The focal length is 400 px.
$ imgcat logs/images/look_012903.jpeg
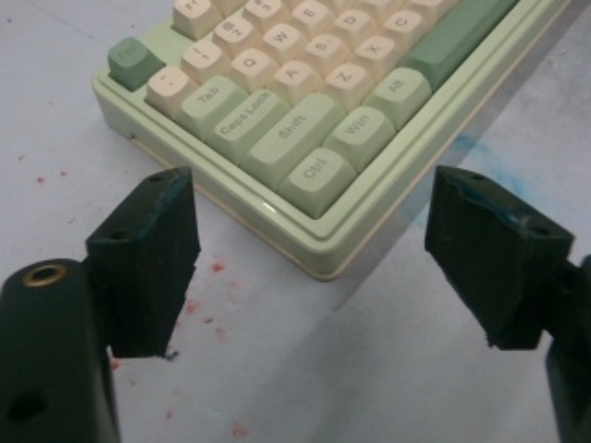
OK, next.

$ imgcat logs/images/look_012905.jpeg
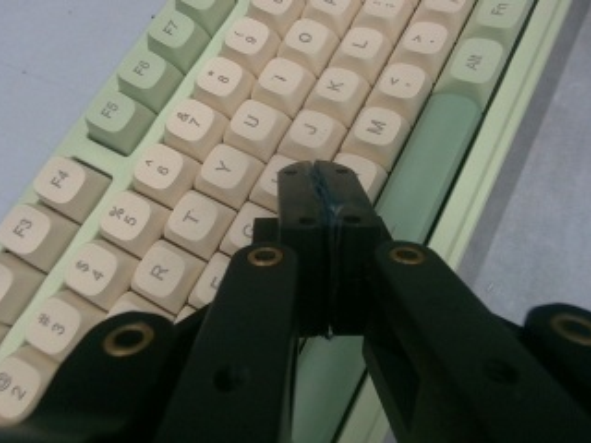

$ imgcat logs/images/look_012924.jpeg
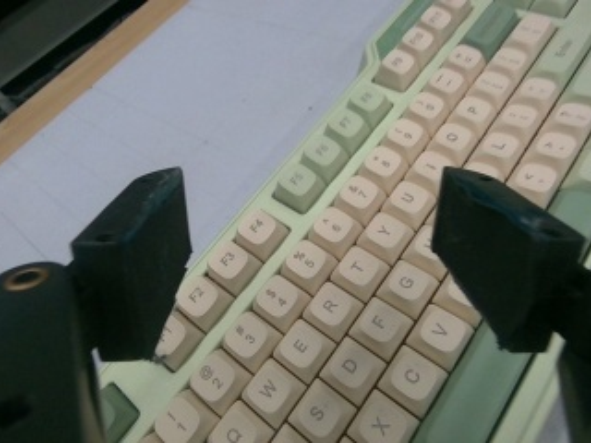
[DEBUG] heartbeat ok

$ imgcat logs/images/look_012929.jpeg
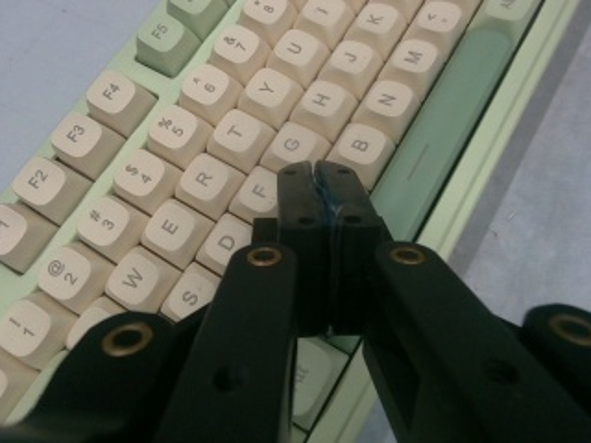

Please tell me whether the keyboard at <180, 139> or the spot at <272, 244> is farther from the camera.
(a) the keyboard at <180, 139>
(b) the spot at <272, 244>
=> (a) the keyboard at <180, 139>
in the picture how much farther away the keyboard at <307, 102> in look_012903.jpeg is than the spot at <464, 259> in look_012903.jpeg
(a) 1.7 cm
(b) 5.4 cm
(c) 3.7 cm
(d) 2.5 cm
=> (b) 5.4 cm
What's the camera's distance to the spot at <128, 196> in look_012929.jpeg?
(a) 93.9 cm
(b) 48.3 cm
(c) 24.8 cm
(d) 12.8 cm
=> (d) 12.8 cm
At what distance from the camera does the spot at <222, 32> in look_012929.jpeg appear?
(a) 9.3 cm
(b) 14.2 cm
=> (b) 14.2 cm
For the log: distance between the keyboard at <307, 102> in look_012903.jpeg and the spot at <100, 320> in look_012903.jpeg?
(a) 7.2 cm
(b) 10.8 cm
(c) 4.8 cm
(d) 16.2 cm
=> (b) 10.8 cm
